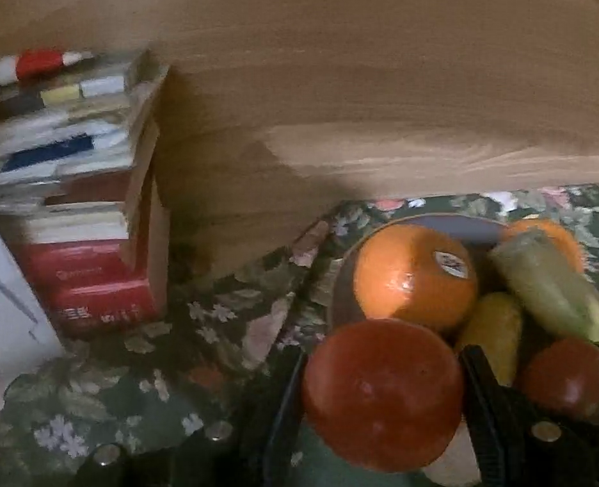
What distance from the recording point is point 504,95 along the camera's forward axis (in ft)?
0.877

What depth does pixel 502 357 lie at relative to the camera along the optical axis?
0.523ft

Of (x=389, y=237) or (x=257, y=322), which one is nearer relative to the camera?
(x=389, y=237)

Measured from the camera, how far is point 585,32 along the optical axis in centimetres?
22.5

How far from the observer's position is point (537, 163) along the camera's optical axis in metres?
0.323

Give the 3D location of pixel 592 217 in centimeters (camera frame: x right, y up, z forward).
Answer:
(29.1, 2.9, 31.5)

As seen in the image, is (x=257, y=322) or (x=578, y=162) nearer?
(x=257, y=322)

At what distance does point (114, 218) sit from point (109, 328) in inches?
2.66

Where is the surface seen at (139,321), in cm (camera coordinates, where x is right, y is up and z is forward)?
(-8.9, -4.0, 19.9)

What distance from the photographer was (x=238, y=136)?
0.860ft

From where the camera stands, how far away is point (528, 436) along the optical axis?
6.5 cm

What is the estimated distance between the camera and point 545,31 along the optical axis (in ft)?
0.743

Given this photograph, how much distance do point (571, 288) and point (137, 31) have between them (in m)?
0.283

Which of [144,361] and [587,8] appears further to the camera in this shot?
[587,8]

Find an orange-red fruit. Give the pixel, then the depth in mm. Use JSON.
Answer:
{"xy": [383, 395], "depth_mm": 88}

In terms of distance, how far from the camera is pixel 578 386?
13.0 cm

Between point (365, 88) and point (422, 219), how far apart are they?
10.3 cm

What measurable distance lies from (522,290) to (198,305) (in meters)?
0.183
